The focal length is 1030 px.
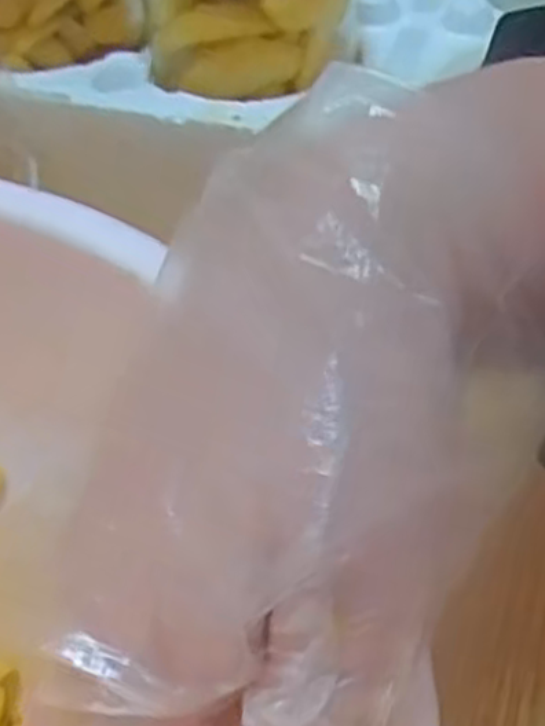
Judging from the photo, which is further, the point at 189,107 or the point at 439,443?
the point at 189,107

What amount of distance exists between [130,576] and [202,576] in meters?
0.014

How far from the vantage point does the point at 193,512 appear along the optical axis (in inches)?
6.55

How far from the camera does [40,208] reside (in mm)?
278

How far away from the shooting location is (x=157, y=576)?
16.5 centimetres

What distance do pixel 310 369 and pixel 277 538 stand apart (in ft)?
0.091

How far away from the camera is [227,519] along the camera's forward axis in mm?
163

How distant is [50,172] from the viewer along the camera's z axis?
1.364ft

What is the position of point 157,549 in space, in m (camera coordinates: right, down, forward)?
(-0.019, 0.031, 0.167)

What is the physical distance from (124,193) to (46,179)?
35 millimetres

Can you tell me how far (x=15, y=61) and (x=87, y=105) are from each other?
0.158 feet

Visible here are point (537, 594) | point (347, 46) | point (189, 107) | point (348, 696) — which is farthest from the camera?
point (347, 46)

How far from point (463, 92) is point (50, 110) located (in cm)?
22.4

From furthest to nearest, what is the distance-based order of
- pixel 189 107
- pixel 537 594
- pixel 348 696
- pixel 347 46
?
1. pixel 347 46
2. pixel 189 107
3. pixel 537 594
4. pixel 348 696

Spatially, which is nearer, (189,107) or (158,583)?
(158,583)

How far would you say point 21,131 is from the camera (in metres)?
0.409

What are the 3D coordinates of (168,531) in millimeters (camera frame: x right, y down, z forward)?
(-17, 28, 167)

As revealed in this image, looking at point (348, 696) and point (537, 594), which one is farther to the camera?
point (537, 594)

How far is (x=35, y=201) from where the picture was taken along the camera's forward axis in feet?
0.921

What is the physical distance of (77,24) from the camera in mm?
421

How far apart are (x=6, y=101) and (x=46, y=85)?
17 mm

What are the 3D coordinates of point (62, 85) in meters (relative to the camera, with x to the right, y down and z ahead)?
(-0.082, -0.108, 0.405)

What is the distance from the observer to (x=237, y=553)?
16.1cm
